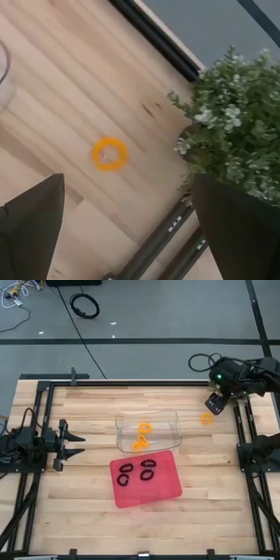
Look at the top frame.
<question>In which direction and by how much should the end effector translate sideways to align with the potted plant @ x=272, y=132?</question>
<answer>5.5 inches to the right</answer>
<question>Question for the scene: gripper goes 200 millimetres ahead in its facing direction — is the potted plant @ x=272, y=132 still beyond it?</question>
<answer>no</answer>
